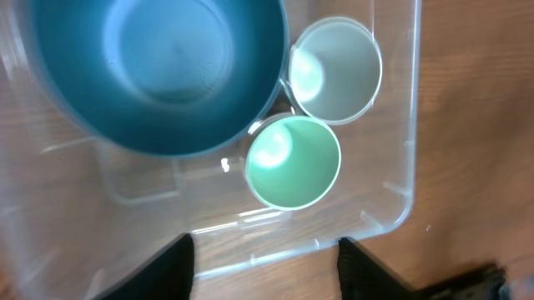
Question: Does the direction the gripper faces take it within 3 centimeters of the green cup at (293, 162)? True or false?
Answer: False

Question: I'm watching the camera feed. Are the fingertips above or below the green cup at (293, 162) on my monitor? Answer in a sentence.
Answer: In the picture, the fingertips are below the green cup at (293, 162).

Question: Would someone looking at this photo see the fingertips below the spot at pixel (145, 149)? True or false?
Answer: True.

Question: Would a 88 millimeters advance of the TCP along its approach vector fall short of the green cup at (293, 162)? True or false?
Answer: True

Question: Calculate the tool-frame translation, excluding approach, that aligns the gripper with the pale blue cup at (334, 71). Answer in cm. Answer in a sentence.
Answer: In the gripper frame, pointing the fingers straight at the pale blue cup at (334, 71) calls for a shift of 6.6 centimeters right and 2.5 centimeters up.

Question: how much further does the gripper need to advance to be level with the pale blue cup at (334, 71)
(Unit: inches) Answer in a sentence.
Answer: Depth-wise, along the approach, the pale blue cup at (334, 71) lies in front of the fingers by 8.1 inches.

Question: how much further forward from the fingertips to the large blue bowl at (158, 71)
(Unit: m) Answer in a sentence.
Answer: Looking down the gripper's axis, the fingertips are behind the large blue bowl at (158, 71) by 0.187 meters.

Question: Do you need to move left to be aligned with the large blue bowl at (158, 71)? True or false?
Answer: True

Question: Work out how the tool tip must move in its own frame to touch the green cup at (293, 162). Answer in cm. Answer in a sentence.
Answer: In the end effector's own frame, reaching the green cup at (293, 162) takes a move of 2.9 centimeters right, 7.4 centimeters down and 19.7 centimeters forward.

